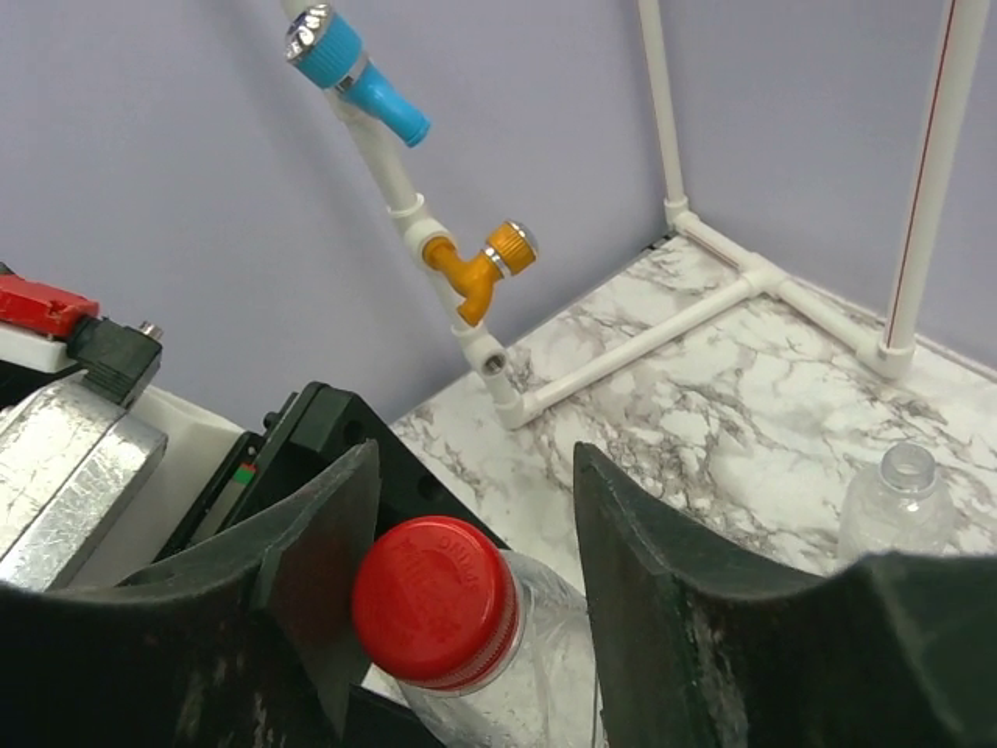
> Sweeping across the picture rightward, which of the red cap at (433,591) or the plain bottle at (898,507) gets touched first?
the red cap
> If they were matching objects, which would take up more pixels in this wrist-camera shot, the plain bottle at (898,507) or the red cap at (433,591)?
the red cap
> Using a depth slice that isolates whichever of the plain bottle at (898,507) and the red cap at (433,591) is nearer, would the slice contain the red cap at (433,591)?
yes
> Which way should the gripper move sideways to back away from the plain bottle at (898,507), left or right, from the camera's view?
left
